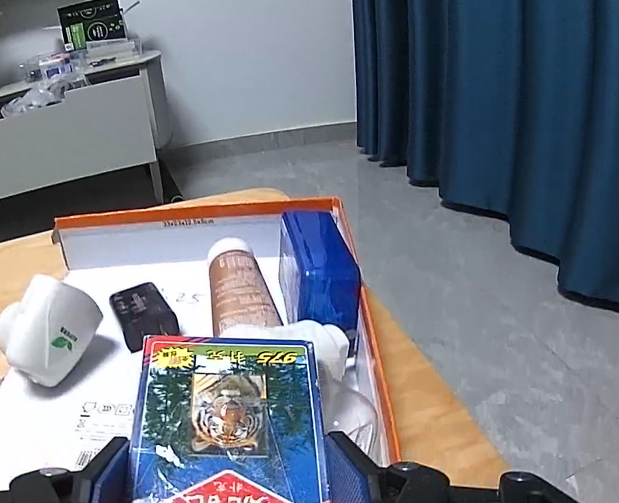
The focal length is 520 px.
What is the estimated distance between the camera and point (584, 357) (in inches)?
34.96

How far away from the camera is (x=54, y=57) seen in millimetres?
1312

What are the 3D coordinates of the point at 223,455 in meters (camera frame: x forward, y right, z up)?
(0.133, -0.023, -0.055)

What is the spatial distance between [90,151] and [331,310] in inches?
44.65

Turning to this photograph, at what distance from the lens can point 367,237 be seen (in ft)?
4.276

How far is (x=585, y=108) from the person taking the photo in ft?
3.109

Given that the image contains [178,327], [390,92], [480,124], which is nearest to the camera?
[178,327]

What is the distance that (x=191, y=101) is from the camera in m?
1.748

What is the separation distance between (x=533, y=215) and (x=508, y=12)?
493 millimetres

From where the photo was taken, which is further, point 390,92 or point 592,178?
point 390,92

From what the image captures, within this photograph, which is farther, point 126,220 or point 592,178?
point 592,178

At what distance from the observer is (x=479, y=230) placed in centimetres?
132.6

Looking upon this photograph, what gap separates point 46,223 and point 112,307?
4.221 ft

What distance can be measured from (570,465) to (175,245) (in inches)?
26.16

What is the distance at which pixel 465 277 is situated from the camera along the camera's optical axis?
1.139 meters

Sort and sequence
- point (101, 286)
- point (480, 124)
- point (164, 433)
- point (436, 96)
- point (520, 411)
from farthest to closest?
point (436, 96)
point (480, 124)
point (520, 411)
point (101, 286)
point (164, 433)

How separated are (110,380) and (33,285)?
0.249 feet

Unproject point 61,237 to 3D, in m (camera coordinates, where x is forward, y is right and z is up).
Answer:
(0.396, -0.200, 0.015)

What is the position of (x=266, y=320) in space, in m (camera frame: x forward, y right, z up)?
(0.310, -0.025, -0.041)

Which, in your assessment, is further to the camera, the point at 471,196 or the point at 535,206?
the point at 471,196

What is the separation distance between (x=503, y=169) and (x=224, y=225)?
1095 millimetres

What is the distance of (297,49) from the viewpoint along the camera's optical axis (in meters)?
1.773

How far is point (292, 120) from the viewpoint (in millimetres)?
1903
